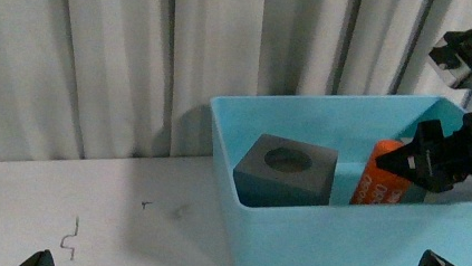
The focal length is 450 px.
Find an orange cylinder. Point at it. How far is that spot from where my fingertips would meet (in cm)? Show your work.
Where the fingertips would meet: pixel (225, 256), depth ≈ 10.2 cm
Orange cylinder: pixel (381, 186), depth ≈ 44.3 cm
Ahead = object depth - fingertip depth = 44.3 - 10.2 = 34.1 cm
Right of the fingertips ≈ 18.6 cm
Down from the fingertips ≈ 0.3 cm
Distance = √(ahead² + right² + down²) = √(34.1² + 18.6² + 0.3²) = 38.8 cm
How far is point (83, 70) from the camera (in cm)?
54.9
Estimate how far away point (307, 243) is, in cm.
39.5
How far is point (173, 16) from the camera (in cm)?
52.8
